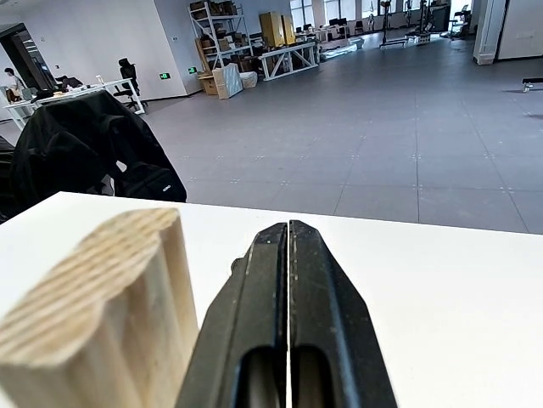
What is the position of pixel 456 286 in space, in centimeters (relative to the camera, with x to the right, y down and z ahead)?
(19.3, 8.0, 29.0)

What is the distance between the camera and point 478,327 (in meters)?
0.251

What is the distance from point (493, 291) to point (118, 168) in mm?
1229

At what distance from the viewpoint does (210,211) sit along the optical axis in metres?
0.514

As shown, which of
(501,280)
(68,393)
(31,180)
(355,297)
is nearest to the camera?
(355,297)

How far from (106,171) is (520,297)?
4.070 ft

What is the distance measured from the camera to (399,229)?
0.378 meters

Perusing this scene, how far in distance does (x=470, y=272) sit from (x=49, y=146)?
1182mm

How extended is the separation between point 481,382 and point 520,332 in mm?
69

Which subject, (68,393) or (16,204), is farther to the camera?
(16,204)

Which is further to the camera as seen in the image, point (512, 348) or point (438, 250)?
point (438, 250)

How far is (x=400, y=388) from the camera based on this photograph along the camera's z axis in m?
0.223

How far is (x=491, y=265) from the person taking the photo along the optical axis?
0.996 feet

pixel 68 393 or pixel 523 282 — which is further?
pixel 523 282

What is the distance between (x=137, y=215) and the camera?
0.487ft

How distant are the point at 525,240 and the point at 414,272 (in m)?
0.149

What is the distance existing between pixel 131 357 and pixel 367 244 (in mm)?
314

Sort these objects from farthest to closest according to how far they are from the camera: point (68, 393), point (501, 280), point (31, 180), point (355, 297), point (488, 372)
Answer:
point (31, 180)
point (501, 280)
point (488, 372)
point (68, 393)
point (355, 297)

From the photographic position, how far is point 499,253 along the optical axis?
0.315 meters

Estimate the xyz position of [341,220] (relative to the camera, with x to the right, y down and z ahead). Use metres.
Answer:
(0.095, 0.008, 0.418)

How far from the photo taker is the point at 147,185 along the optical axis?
3.777ft

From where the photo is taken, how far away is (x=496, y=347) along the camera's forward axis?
23.4 centimetres

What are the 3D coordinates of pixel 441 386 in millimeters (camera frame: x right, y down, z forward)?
(135, 145, 219)
